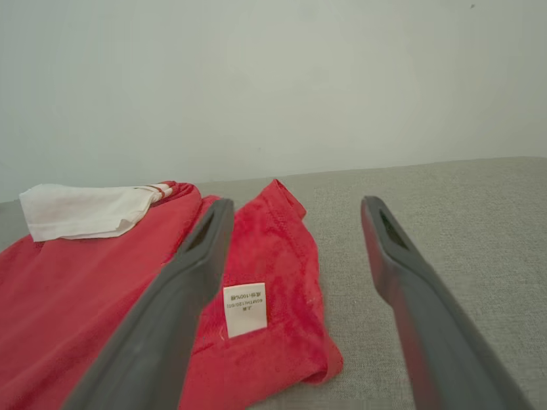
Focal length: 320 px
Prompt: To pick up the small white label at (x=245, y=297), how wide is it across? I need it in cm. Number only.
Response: 2.6

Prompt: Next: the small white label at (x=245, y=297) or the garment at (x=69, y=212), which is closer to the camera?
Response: small white label

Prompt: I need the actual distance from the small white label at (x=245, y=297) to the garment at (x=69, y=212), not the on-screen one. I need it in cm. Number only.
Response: 24.9

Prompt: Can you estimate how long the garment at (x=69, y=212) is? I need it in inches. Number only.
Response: 5.0

